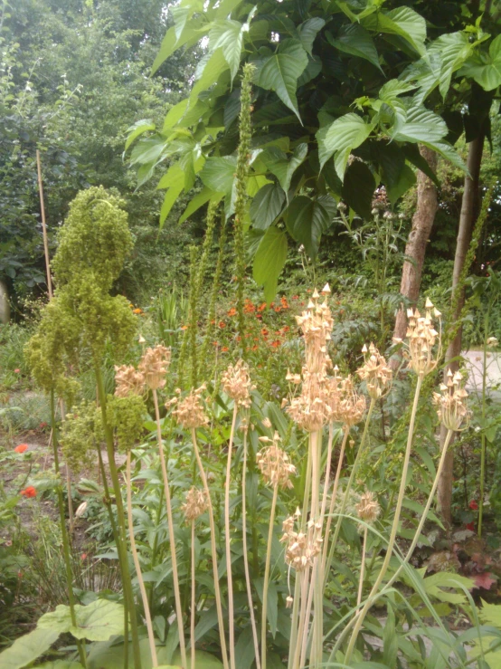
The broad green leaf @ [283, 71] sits 2.13 meters from the camera.
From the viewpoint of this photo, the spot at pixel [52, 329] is 1.71 meters away.
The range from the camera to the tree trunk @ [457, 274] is 3.70 meters.
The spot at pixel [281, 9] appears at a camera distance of 2.30 meters.
